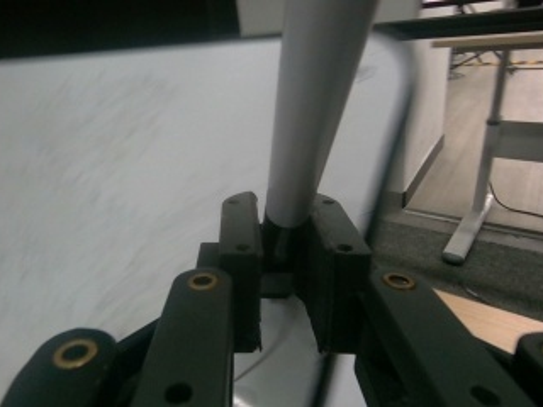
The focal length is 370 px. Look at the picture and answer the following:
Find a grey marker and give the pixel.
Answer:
(314, 102)

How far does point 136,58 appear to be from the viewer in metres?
0.212

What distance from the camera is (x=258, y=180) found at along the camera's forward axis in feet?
0.450

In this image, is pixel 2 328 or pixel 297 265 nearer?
pixel 297 265

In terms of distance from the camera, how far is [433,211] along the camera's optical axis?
1704mm

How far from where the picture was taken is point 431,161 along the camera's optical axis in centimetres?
209.0

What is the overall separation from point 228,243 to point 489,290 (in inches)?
55.26

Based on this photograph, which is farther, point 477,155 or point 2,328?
point 477,155

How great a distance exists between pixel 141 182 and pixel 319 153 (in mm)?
122

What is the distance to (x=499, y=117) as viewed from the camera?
140.3cm

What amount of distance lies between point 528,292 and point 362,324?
4.641 ft

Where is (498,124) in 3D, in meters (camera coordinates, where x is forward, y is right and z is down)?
(1.401, 0.825, -0.289)

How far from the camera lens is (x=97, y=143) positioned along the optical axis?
196mm

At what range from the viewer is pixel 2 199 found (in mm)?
222

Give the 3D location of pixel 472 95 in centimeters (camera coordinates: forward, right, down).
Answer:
(291.8, 153.1, -82.5)

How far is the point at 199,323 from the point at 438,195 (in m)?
1.922

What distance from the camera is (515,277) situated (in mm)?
1278

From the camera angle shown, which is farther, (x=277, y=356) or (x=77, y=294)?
(x=77, y=294)
